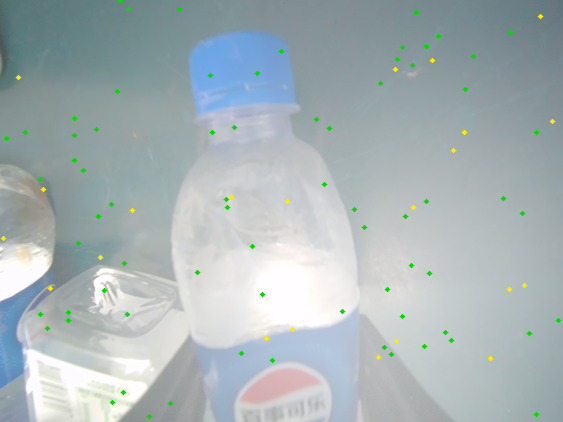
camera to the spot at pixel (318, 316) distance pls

2.5in

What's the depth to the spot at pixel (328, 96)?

3.7in

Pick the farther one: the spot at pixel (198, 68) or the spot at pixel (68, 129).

the spot at pixel (68, 129)

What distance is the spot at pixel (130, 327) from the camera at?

3.9in

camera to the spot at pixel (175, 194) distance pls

4.6in

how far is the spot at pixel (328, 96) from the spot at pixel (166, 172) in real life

3.2in

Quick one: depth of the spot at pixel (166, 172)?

4.5in

